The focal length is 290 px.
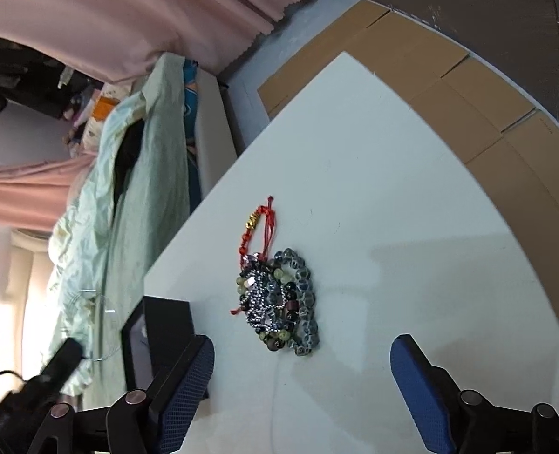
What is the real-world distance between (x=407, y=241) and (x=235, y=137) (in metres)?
1.21

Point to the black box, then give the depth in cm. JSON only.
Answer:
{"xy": [165, 331], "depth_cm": 26.5}

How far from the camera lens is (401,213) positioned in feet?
0.51

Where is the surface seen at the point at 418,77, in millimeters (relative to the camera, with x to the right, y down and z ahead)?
(369, -430, 651)

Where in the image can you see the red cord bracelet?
[260, 228]

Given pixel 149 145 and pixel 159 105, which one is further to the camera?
pixel 159 105

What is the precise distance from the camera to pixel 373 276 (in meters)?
0.16

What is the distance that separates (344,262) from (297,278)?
0.04m

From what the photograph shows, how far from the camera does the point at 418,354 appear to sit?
0.09 metres

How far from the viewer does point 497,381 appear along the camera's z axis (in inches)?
3.54

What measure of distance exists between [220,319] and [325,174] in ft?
0.54

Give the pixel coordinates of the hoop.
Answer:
[97,326]

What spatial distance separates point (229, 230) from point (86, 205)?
119.4 centimetres

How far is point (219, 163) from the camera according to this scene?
2.863ft

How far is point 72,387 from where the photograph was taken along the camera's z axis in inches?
36.43

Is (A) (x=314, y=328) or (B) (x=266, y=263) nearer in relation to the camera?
(A) (x=314, y=328)

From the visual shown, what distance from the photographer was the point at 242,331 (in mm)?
233

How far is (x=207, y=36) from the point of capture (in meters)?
1.24

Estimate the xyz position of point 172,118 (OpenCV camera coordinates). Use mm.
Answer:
(-348, -357, 843)

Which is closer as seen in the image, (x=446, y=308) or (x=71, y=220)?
(x=446, y=308)
